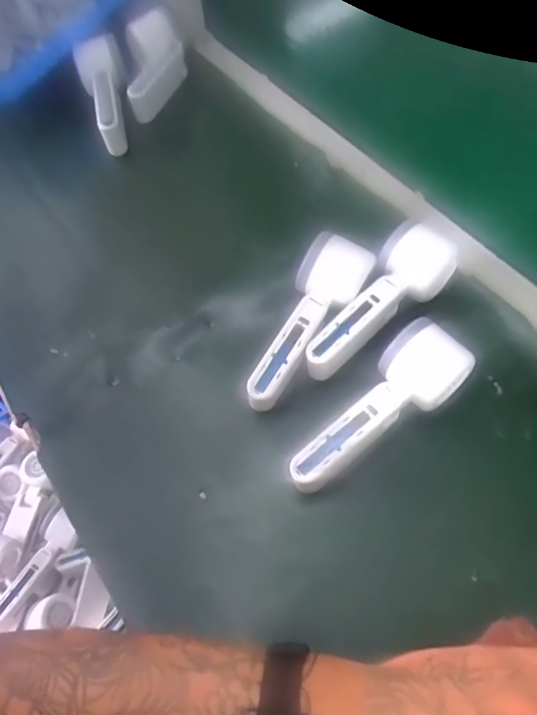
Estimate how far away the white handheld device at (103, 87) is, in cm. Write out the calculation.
Edge pixels: (90, 38), (127, 150)
True span: about 14.0 cm
Span in pixels = sqrt((127 - 90)^2 + (150 - 38)^2) = 118 px
Focal length: about 510 px
Depth = focal length * true span / span in pixels = 510 * 14.0 / 118 = 60.5 cm
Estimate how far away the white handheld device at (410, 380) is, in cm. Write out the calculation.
Edge pixels: (445, 331), (304, 493)
True span: about 16.3 cm
Span in pixels = sqrt((445 - 304)^2 + (493 - 331)^2) = 215 px
Depth = focal length * true span / span in pixels = 510 * 16.3 / 215 = 38.7 cm
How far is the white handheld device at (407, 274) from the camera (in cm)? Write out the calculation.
Edge pixels: (433, 229), (318, 380)
True span: about 16.1 cm
Span in pixels = sqrt((433 - 318)^2 + (380 - 229)^2) = 190 px
Depth = focal length * true span / span in pixels = 510 * 16.1 / 190 = 43.2 cm
